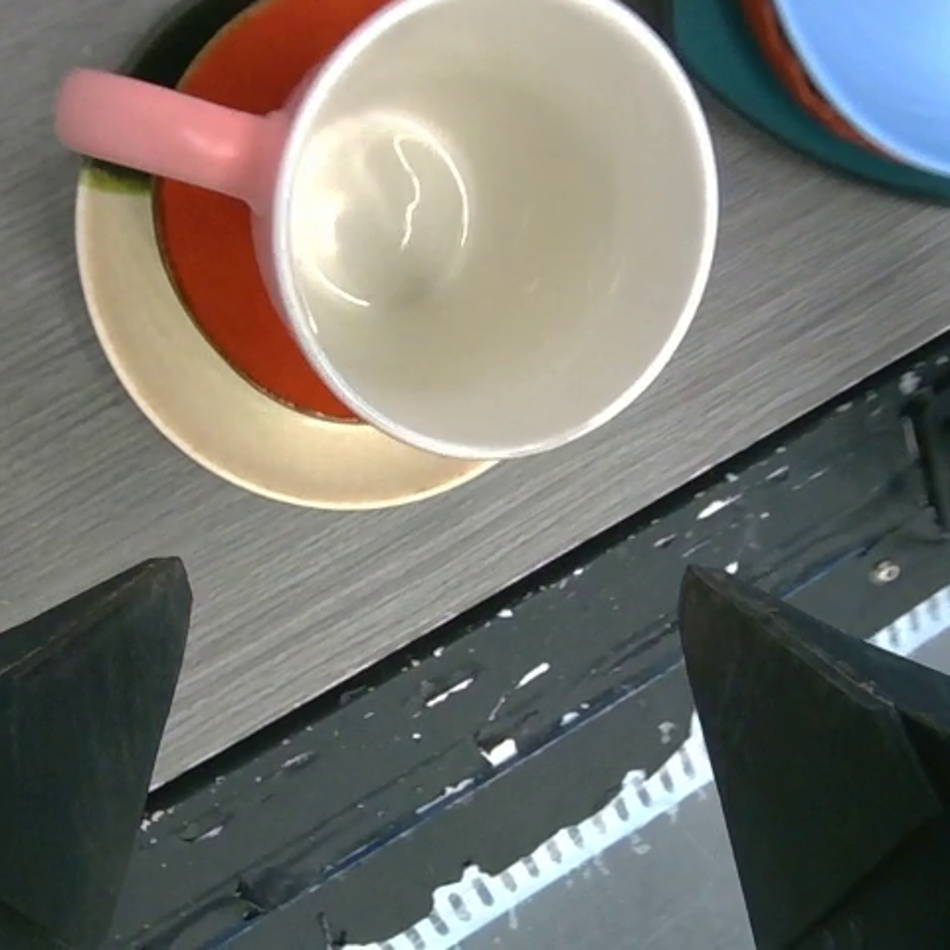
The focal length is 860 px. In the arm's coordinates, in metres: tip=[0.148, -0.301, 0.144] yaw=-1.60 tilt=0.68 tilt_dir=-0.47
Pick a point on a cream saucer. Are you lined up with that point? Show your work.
Cream saucer: at (301, 460)
Spot straight below the gripper: (310, 446)
Gap right in the image ≈ -0.002 m
Gap up in the image ≈ -0.004 m
Image right, in the arm's axes = (cos(yaw), sin(yaw)) = (cos(-1.60), sin(-1.60)) = (-0.029, -1.000)
Image up, in the arm's axes = (-sin(yaw), cos(yaw)) = (1.000, -0.029)
Move = gap right × image right + gap up × image up = -0.002 × (-0.029, -1.000) + (-0.004) × (1.000, -0.029) = (-0.004, 0.002) m
Goal = tip + move = (0.148, -0.301) + (-0.004, 0.002) = (0.144, -0.299) m
Distance to move = √((-0.004)² + 0.002²) = 0.004 m
Lined up (within 0.02 m)? 0.004 < 0.02, so yes
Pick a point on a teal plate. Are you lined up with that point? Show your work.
Teal plate: at (727, 78)
Spot straight below the gripper: (310, 446)
Gap right in the image ≈ 0.125 m
Gap up in the image ≈ 0.105 m
Image right, in the arm's axes = (cos(yaw), sin(yaw)) = (cos(-1.60), sin(-1.60)) = (-0.029, -1.000)
Image up, in the arm's axes = (-sin(yaw), cos(yaw)) = (1.000, -0.029)
Move = gap right × image right + gap up × image up = 0.125 × (-0.029, -1.000) + 0.105 × (1.000, -0.029) = (0.101, -0.128) m
Goal = tip + move = (0.148, -0.301) + (0.101, -0.128) = (0.249, -0.429) m
Distance to move = √(0.101² + (-0.128)²) = 0.163 m
Lined up (within 0.02 m)? 0.163 ≥ 0.02, so no
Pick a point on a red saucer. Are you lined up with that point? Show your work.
Red saucer: at (274, 44)
Spot straight below the gripper: (310, 446)
Gap right in the image ≈ -0.006 m
Gap up in the image ≈ 0.106 m
Image right, in the arm's axes = (cos(yaw), sin(yaw)) = (cos(-1.60), sin(-1.60)) = (-0.029, -1.000)
Image up, in the arm's axes = (-sin(yaw), cos(yaw)) = (1.000, -0.029)
Move = gap right × image right + gap up × image up = -0.006 × (-0.029, -1.000) + 0.106 × (1.000, -0.029) = (0.106, 0.003) m
Goal = tip + move = (0.148, -0.301) + (0.106, 0.003) = (0.254, -0.298) m
Distance to move = √(0.106² + 0.003²) = 0.106 m
Lined up (within 0.02 m)? 0.106 ≥ 0.02, so no
